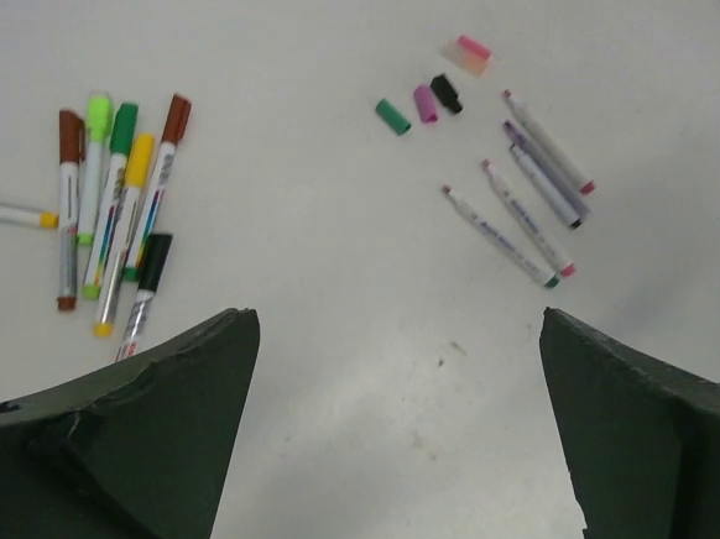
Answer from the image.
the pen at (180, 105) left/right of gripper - left
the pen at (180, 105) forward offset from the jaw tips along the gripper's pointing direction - 22.4 cm
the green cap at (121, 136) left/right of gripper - left
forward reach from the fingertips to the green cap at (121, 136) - 19.4 cm
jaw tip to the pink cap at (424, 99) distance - 28.4 cm
